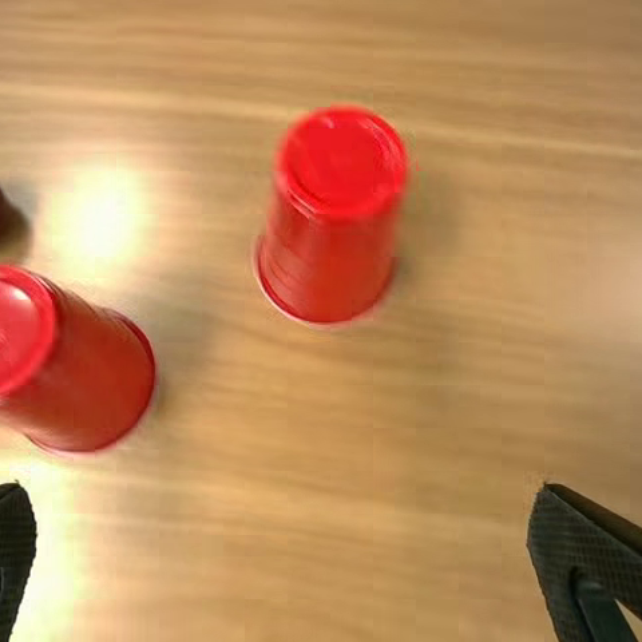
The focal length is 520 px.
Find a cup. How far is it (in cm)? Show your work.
Location: (12, 347)
Edges: (5, 418), (69, 292)
Size in pixels = sqrt((69 - 5)**2 + (418 - 292)**2) = 141 px
Real size ~ 6.4 cm
Depth = focal length * real size / size in pixels = 520 * 6.4 / 141 = 23.6 cm
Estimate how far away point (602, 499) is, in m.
0.309
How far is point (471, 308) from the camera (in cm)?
34.4
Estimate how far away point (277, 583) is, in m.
0.298
